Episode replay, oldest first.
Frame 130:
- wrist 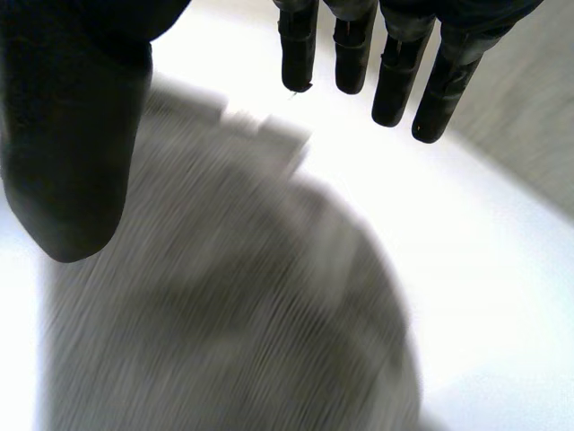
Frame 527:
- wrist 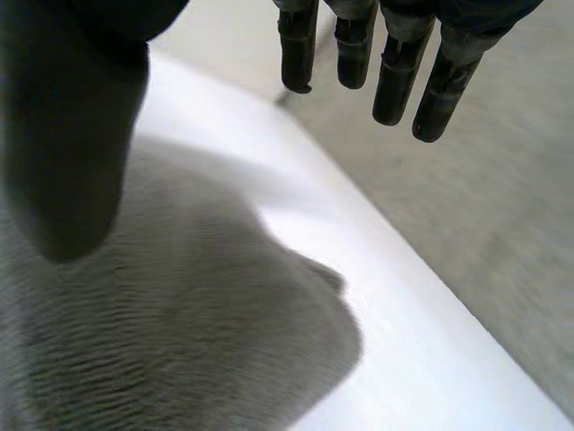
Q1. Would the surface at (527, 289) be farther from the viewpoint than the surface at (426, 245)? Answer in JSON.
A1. {"result": false}

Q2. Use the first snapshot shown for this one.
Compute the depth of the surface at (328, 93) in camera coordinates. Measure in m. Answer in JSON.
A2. {"result_m": 0.714}

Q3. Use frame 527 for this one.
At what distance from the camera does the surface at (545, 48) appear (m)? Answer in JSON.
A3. {"result_m": 0.551}

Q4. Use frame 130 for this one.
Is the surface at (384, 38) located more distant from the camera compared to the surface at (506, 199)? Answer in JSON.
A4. {"result": true}

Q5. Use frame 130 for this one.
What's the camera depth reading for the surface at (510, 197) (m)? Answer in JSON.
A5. {"result_m": 0.592}

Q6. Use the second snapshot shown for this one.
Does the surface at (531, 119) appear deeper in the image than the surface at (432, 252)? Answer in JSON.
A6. {"result": false}

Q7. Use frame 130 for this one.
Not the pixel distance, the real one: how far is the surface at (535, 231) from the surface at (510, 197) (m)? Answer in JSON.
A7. {"result_m": 0.074}

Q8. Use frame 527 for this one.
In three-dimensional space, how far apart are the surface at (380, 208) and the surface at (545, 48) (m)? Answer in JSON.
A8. {"result_m": 0.369}

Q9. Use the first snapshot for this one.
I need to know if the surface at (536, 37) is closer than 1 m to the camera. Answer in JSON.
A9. {"result": true}

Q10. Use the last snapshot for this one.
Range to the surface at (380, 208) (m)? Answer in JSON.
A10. {"result_m": 0.716}

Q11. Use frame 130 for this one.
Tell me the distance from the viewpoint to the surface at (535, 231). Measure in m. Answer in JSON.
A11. {"result_m": 0.541}

